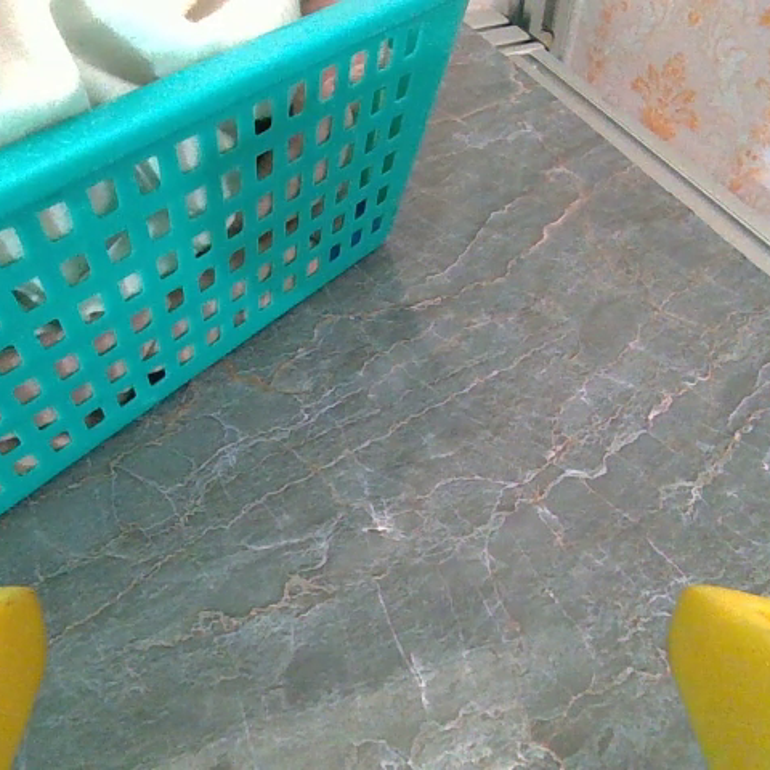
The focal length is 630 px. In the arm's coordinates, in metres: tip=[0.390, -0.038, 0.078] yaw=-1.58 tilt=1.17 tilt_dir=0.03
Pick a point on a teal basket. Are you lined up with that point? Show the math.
Teal basket: pixel (71, 273)
Spot straight below the gripper: (377, 719)
Gap right in the image ~ -0.059 m
Gap up in the image ~ 0.066 m
Image right, in the arm's axes = (cos(yaw), sin(yaw)) = (cos(-1.58), sin(-1.58)) = (-0.009, -1.000)
Image up, in the arm's axes = (-sin(yaw), cos(yaw)) = (1.000, -0.009)
Move = gap right * image right + gap up * image up = -0.059 * (-0.009, -1.000) + 0.066 * (1.000, -0.009) = (0.067, 0.058) m
New position = tip + move = (0.390, -0.038) + (0.067, 0.058) = (0.457, 0.020) m
Length of the move = sqrt(0.067**2 + 0.058**2) = 0.089 m
Lined up (within 0.02 m)? 0.089 >= 0.02, so no
